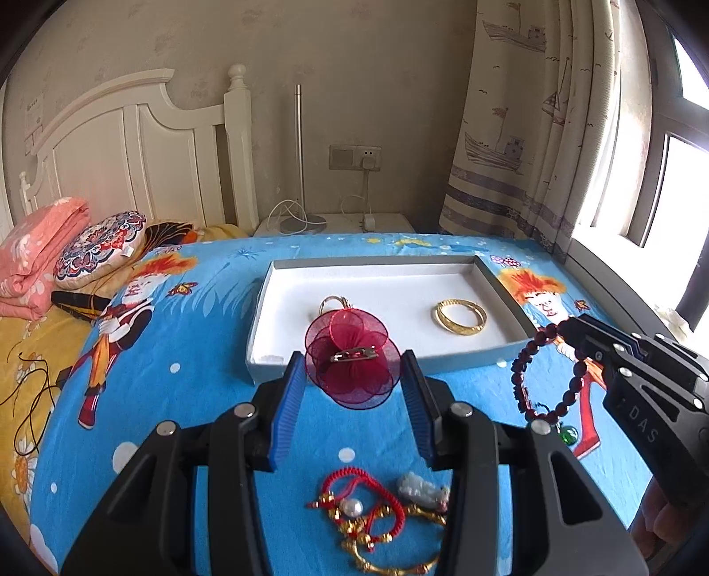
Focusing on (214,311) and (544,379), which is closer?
(544,379)

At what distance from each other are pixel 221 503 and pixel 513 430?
0.262 ft

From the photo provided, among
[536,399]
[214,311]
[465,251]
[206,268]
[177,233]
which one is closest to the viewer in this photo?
[536,399]

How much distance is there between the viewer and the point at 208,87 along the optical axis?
633 millimetres

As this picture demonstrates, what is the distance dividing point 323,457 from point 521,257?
0.48m

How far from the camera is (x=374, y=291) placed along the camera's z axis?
345 millimetres

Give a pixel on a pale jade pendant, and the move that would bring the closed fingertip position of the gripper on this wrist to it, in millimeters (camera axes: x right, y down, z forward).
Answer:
[417,488], offset (45, 101, 20)

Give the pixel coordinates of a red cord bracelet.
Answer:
(355,501)

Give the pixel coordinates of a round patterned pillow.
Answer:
[100,248]

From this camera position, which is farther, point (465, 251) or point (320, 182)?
point (320, 182)

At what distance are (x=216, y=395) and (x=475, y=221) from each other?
69.3 cm

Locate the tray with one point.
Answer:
(505, 297)

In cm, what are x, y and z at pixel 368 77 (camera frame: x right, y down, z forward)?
(5.2, -69.9, 69.0)

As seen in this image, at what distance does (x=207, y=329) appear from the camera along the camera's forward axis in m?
0.28

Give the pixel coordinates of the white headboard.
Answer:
(133,146)

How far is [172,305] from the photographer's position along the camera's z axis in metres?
0.31

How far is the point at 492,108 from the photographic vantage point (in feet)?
1.68

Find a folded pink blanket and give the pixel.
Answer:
(40, 253)

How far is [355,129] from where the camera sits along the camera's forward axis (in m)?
0.80

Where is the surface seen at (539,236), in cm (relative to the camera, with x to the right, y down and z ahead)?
(42.0, -12.6, 50.5)

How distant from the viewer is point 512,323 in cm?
28.7

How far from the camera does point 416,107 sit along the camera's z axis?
2.480 ft

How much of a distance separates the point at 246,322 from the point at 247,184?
682 millimetres
